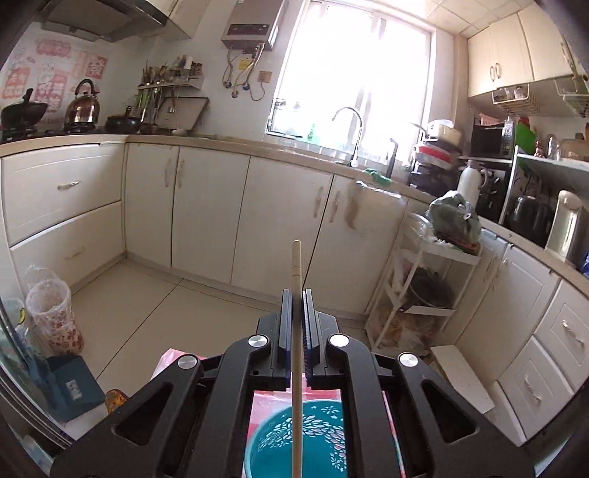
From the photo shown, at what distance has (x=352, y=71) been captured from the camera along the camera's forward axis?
4.099 ft

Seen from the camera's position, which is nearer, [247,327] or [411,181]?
[247,327]

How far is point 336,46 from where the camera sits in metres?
1.187

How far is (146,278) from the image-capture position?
3.599ft

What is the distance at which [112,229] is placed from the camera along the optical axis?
99.2 centimetres

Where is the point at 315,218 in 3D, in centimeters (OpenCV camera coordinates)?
(10.0, -9.2, 100.2)

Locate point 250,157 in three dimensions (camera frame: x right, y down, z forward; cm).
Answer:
(-18.4, -35.4, 93.3)

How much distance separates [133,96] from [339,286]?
1.944 metres

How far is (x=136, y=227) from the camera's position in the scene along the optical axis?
42.82 inches

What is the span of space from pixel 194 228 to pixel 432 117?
1.726m

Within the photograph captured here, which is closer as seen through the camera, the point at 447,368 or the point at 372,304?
the point at 447,368

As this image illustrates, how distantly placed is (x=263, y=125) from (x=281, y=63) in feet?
1.608

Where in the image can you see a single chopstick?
[296,353]

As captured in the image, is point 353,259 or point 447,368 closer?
point 447,368

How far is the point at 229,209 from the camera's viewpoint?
1017 millimetres

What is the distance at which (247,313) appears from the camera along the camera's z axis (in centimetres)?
109.7

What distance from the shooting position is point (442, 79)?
111.1cm

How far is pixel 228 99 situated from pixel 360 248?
1294 millimetres
